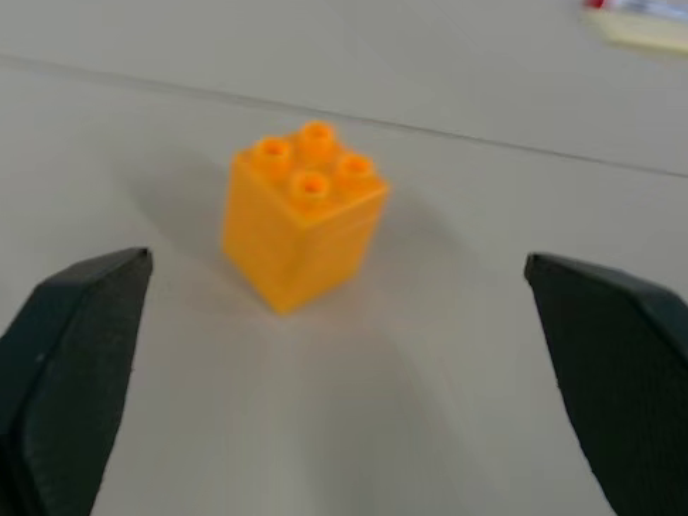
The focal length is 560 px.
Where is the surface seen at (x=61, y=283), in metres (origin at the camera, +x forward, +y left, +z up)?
(0.072, 0.038, -0.003)

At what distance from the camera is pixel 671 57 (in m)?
0.370

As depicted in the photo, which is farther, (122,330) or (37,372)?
(122,330)

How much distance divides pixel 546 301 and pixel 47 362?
79 millimetres

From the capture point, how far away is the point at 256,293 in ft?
0.568

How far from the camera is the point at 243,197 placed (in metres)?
0.163

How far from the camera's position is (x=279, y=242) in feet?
0.511

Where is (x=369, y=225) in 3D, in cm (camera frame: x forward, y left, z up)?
(16.8, -0.7, 1.0)

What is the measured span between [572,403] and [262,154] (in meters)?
0.106

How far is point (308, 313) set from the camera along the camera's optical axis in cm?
17.2

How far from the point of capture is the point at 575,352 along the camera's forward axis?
0.293 ft

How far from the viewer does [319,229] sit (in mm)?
151

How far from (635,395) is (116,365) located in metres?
0.071

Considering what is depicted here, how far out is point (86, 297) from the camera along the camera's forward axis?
7.0cm

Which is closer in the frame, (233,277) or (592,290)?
(592,290)

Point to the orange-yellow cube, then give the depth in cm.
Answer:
(301, 214), 14.9 cm

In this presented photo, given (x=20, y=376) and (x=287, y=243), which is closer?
(x=20, y=376)
